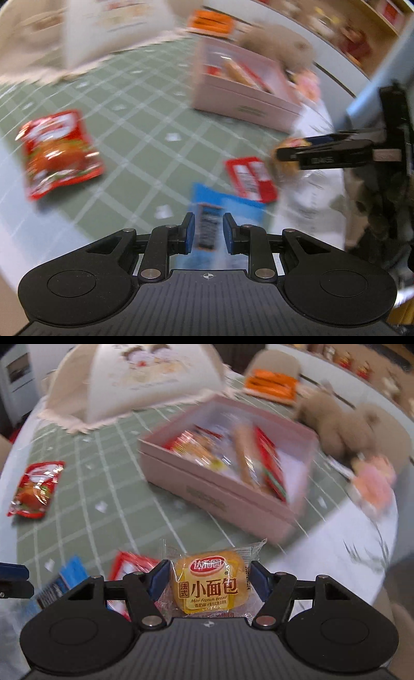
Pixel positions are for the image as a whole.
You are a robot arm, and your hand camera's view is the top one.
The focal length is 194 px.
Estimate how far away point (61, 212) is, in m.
0.160
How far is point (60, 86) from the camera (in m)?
0.243
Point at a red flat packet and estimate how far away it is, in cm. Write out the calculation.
Pixel: (250, 179)
Endpoints: (240, 157), (263, 203)
Apparent span = sqrt((263 - 240)^2 + (203 - 157)^2) = 51 px
Physical span ≈ 7.4 cm
Distance from the camera = focal length * physical span / apparent span = 194 * 7.4 / 51 = 28.1 cm
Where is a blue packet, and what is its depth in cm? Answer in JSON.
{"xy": [207, 227], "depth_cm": 20.4}
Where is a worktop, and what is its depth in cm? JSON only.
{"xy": [318, 186], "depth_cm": 31.1}
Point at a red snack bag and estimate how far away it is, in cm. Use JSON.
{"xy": [60, 152], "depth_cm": 17.2}
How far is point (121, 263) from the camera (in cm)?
6.7
